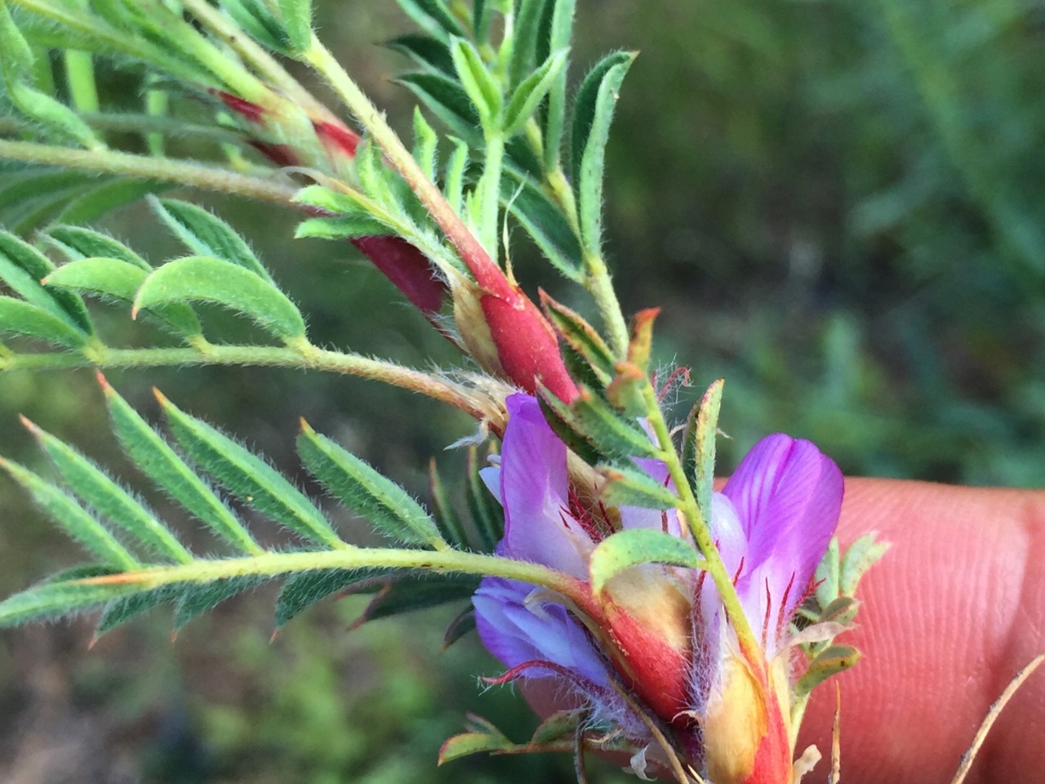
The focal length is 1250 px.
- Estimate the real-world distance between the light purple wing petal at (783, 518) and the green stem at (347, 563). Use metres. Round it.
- Approximately 0.02 m.
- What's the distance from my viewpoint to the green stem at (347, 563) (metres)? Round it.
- Approximately 0.06 m.
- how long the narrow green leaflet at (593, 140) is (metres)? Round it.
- Approximately 0.01 m.
